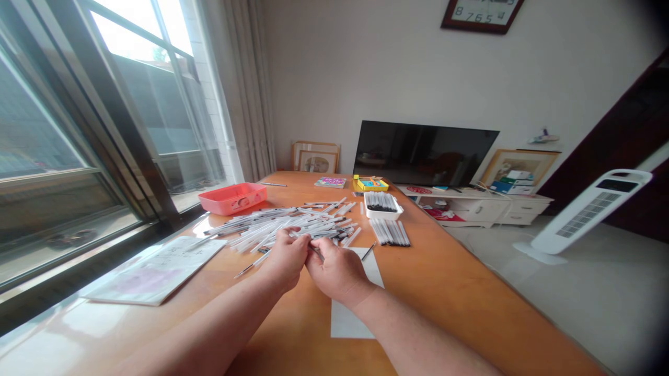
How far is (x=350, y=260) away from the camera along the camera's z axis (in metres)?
0.256

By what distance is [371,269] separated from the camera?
37.0 cm

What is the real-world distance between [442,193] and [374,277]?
1825 millimetres

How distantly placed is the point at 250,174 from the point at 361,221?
99.7cm

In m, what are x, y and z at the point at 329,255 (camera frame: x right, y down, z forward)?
(-0.011, 0.130, 0.259)

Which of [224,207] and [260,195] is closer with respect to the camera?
[224,207]

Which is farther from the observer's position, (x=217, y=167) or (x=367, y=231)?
(x=217, y=167)

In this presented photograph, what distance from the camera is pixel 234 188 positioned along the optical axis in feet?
2.279

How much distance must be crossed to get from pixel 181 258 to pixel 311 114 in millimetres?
1734

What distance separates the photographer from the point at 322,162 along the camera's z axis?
176.1 cm

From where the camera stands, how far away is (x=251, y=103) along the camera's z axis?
1.025m

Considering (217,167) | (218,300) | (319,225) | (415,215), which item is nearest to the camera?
(218,300)

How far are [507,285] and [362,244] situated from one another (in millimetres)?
320

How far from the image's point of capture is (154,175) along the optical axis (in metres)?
0.754

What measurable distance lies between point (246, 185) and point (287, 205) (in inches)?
8.84

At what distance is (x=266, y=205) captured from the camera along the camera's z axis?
706mm

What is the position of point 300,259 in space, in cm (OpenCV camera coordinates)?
(-5.6, 13.9, 26.3)

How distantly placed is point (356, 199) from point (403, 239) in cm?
33.7

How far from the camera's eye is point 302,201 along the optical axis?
28.60 inches

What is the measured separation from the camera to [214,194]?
623 millimetres

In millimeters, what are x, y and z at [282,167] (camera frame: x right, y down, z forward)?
(-598, -384, 1860)

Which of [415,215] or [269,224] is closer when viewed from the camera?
[269,224]

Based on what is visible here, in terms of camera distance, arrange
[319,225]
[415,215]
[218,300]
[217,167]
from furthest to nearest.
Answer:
[217,167] → [415,215] → [319,225] → [218,300]
